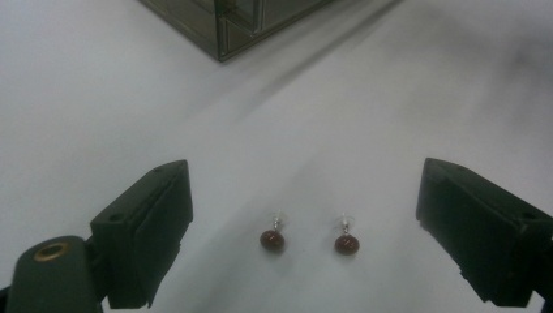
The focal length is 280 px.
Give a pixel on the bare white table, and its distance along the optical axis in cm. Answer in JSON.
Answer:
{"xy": [78, 98], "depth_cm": 16.6}

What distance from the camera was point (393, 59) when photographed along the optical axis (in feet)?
0.73

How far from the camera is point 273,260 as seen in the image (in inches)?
5.16

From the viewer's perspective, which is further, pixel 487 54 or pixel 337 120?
pixel 487 54

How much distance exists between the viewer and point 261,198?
0.15 metres

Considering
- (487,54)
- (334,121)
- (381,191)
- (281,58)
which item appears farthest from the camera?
(487,54)

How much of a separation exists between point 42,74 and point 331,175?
0.607ft

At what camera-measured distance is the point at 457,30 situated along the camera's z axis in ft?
0.85

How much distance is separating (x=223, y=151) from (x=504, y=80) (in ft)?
0.77

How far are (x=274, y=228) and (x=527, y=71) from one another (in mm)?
262

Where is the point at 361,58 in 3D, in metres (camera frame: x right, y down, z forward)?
(0.068, -0.076, 0.219)

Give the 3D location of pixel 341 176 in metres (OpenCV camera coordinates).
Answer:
(0.037, 0.012, 0.160)

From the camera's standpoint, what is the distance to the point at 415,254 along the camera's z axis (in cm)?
14.1

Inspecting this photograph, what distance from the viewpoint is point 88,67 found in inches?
7.06

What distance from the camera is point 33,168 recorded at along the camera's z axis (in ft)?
0.46

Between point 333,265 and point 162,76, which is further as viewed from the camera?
point 162,76

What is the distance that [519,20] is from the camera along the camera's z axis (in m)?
0.29

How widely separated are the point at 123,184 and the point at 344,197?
11.5 cm
